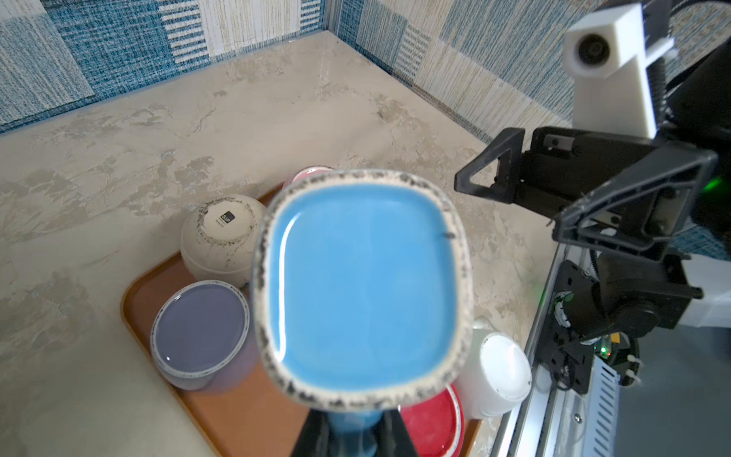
what depth is the surface at (449, 52) at
61.0 cm
i need the depth for the surface at (299, 258)
6.5 cm
Give the depth of the surface at (497, 344) relative to the camera.
26.5 cm
